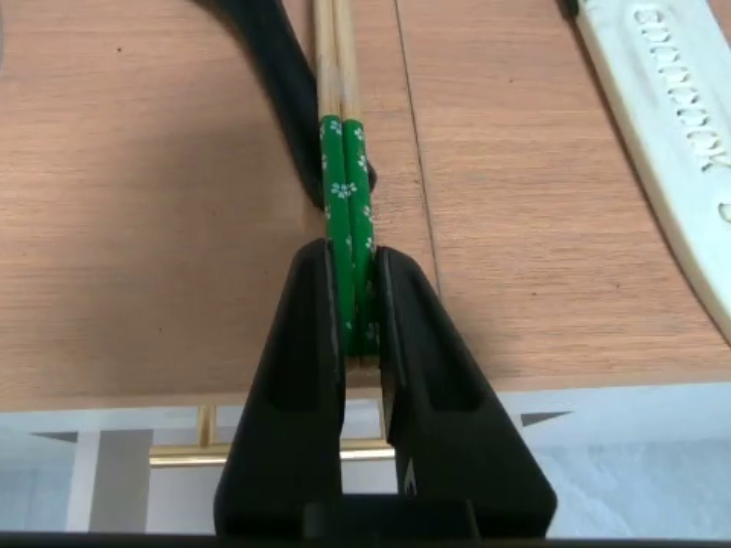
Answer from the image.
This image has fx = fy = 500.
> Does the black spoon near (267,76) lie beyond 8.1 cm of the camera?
Yes.
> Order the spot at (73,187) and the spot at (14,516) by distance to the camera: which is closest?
spot at (73,187)
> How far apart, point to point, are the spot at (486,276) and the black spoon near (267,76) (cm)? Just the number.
10.2
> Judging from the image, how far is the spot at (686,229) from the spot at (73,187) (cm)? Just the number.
20.5
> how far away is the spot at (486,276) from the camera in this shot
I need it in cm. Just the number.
16.8
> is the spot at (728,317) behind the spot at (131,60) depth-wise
No.
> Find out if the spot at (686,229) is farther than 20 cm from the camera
No.
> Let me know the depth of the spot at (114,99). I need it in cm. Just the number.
17.9
